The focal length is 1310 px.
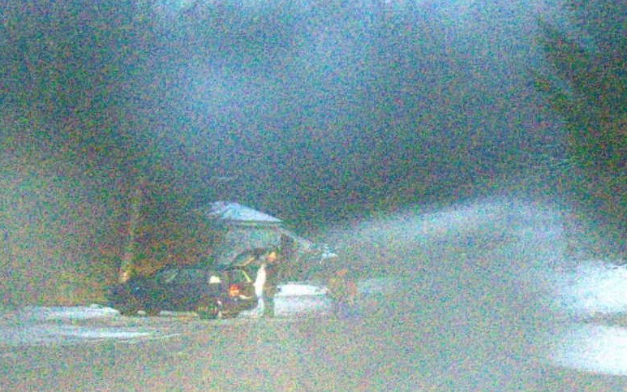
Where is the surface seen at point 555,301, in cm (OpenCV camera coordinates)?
(874, 363, 4722)

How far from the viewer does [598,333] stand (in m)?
31.5

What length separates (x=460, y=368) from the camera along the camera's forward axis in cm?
1993

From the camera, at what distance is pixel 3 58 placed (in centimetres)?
3451

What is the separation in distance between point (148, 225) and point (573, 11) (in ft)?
47.6

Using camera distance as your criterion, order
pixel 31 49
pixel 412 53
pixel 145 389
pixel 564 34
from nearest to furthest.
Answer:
pixel 145 389
pixel 31 49
pixel 564 34
pixel 412 53

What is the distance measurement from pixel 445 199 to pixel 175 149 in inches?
1095

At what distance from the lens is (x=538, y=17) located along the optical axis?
4025cm

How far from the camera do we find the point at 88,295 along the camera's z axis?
1634 inches

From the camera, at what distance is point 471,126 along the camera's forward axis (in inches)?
2613

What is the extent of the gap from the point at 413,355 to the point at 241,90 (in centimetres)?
2162

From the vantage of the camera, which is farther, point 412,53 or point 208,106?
point 412,53

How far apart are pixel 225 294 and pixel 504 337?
929 cm

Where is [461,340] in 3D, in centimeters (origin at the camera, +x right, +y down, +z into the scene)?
(326, 302, 2861)

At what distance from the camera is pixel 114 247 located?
137 feet

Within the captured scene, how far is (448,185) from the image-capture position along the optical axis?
2638 inches

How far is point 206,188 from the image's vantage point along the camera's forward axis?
1666 inches

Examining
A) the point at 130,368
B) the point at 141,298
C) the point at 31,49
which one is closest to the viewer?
the point at 130,368

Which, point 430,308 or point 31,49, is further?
point 430,308

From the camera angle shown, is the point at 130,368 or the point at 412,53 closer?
the point at 130,368

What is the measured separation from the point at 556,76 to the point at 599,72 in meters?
1.26

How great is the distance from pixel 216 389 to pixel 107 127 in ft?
70.6

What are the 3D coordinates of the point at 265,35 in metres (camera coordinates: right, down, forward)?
(-1.48, -4.73, 40.69)
